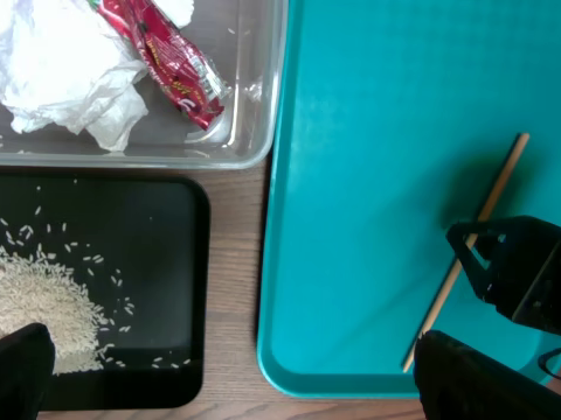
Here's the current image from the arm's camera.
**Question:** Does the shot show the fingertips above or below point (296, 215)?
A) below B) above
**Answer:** A

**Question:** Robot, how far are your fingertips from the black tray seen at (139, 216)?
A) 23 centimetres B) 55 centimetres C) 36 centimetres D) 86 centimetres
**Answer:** A

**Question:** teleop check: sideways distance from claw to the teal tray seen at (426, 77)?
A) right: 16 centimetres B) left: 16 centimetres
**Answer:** A

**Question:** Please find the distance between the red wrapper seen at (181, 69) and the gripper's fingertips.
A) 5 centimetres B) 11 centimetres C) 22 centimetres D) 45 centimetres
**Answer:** C

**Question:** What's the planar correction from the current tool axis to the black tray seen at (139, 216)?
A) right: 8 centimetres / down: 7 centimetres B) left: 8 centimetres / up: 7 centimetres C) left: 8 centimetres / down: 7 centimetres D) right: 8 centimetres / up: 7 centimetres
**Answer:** C

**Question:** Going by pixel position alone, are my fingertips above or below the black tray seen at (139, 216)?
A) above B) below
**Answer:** B

